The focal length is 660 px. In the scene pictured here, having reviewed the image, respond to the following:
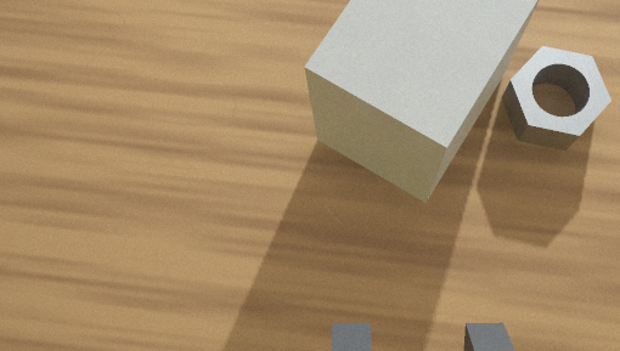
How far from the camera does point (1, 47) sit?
0.726 ft

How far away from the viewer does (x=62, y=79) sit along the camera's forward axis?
0.217 metres

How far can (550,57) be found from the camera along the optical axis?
7.57 inches

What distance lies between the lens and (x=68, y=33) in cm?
22.1

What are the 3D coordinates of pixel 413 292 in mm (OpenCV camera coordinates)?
(30, 34, 189)

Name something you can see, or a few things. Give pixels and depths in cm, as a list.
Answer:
- nut (563, 75): 19.8 cm
- block (417, 56): 15.6 cm

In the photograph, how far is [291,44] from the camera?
0.215 metres

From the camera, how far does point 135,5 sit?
223 millimetres

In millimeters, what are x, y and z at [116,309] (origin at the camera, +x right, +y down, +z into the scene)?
(-56, 39, 194)

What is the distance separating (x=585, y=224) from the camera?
0.191 m

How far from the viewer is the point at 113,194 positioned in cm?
20.4
